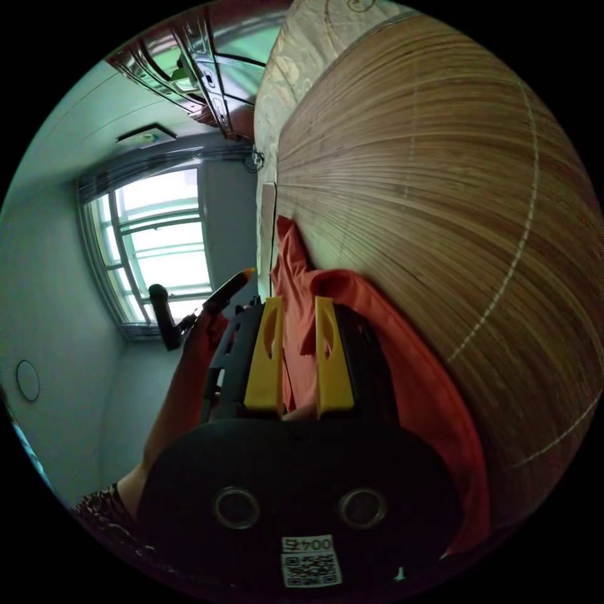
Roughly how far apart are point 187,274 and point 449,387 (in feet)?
8.77

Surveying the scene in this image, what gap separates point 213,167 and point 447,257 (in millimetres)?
2181

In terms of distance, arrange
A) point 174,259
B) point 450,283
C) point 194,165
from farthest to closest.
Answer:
point 174,259 > point 194,165 > point 450,283

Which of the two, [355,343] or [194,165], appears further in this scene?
[194,165]

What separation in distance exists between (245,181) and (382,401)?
83.11 inches

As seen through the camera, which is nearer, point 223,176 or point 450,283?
point 450,283

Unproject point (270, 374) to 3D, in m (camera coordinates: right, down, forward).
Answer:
(-0.014, 0.029, 0.071)

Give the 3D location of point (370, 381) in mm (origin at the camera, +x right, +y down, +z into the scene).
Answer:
(29, 32, 67)

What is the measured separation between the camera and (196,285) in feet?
7.31

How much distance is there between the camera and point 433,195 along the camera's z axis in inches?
2.40

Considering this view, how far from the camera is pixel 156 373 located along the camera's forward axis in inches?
80.52

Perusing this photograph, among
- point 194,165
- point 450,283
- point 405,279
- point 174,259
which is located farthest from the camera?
point 174,259

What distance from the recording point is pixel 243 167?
1.44m

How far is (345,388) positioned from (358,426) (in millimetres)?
20

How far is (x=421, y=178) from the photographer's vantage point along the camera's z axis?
6.3 centimetres

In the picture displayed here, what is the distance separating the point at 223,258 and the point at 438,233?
2.26m

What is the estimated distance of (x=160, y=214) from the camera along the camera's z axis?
1527 mm

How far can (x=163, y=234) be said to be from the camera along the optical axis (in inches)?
66.38

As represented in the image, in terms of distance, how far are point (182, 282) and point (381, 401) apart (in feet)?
9.05

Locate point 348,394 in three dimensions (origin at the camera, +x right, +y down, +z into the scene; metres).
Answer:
(0.018, 0.035, 0.063)

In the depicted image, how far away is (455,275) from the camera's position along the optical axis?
0.200 ft

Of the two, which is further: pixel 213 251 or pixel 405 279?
pixel 213 251

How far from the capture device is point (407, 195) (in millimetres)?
76
